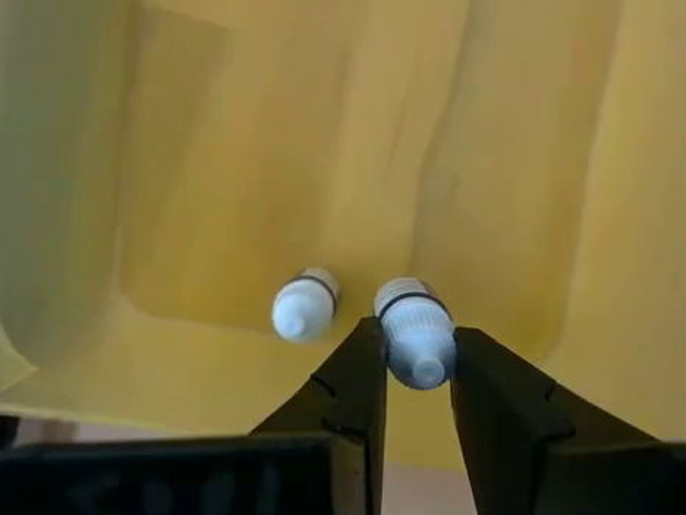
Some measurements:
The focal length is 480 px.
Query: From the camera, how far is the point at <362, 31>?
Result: 6.7 in
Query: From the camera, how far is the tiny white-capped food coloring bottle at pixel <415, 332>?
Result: 3.8 in
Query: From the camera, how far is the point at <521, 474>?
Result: 2.5 in
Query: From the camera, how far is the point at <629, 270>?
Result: 6.6 in
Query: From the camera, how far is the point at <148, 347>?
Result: 7.0 in
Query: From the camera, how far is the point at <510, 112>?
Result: 6.5 in
